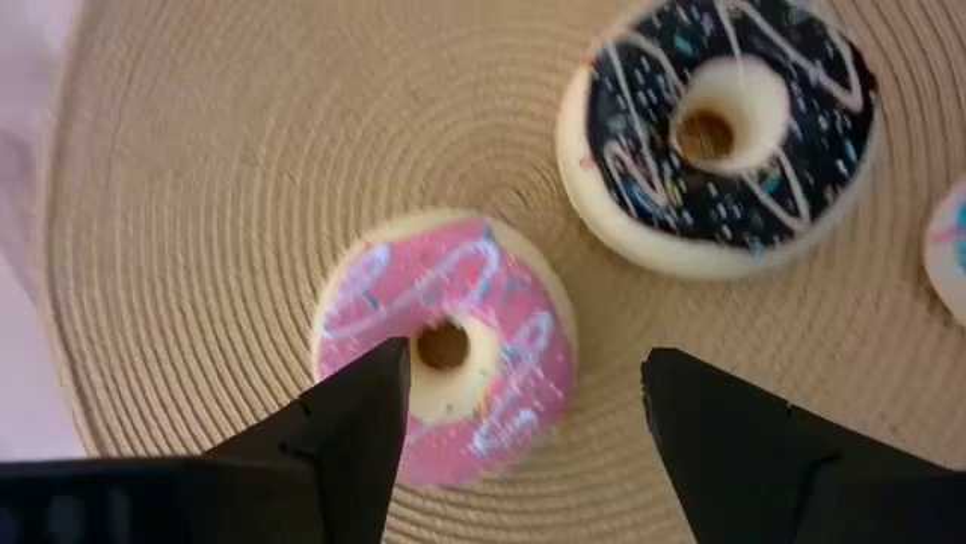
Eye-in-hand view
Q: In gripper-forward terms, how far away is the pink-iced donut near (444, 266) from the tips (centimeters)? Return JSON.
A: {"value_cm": 3.3}
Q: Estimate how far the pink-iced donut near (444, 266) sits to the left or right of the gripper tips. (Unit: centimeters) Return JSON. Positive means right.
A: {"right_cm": -2.2}
